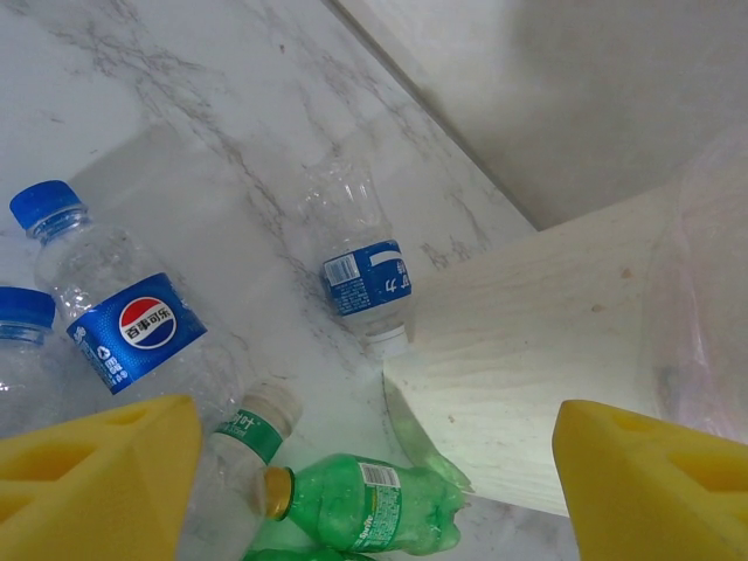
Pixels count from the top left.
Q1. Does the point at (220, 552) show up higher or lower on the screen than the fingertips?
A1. lower

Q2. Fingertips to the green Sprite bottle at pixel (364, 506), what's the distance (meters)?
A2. 0.234 m

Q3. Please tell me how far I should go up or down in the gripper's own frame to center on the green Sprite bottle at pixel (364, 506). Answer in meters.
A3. 0.202 m down

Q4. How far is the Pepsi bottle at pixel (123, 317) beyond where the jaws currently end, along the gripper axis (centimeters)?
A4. 11.5 cm

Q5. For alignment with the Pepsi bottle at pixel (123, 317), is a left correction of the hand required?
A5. yes

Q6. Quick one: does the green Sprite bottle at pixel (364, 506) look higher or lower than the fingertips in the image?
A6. lower

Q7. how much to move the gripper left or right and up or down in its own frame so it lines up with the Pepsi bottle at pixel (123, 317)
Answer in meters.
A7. 0.126 m left, 0.054 m down

